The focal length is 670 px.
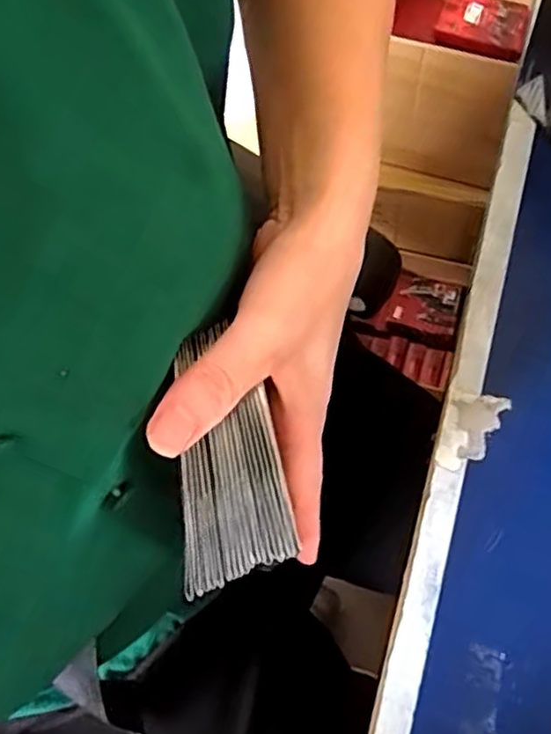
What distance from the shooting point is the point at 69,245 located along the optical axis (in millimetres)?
214

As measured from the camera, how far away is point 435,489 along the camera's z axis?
14.61 inches

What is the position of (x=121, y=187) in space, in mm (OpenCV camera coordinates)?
(-48, -59, 222)

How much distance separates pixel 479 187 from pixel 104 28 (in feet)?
2.399

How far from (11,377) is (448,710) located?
272mm

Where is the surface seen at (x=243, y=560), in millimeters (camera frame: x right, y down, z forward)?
(-9, 67, 244)

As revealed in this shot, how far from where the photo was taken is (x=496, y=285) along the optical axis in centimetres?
40.4

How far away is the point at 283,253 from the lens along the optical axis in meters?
0.270

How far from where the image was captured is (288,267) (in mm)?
267

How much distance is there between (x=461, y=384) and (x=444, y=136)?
519mm

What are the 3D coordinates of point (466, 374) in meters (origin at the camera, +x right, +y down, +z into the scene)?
(0.118, 0.003, 0.397)

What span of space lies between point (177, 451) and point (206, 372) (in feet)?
0.096

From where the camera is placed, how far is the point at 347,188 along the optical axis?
0.920 feet

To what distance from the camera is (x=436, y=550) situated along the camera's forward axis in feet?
1.192

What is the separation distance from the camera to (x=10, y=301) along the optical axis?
20.4cm

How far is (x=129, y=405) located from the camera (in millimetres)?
244

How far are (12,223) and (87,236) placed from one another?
0.024 meters

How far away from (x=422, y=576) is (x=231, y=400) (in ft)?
0.581
